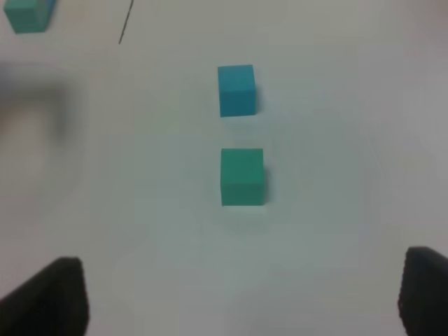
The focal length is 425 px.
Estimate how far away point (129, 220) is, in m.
0.40
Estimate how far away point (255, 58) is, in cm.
55.2
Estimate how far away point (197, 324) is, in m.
0.34
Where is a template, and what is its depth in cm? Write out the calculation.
Location: (28, 15)
Endpoints: (7, 16), (51, 16)
Size in pixels = 51 - 7 = 44 px
Physical size: about 5.8 cm
Depth = focal length * physical size / size in pixels = 425 * 5.8 / 44 = 56.0 cm
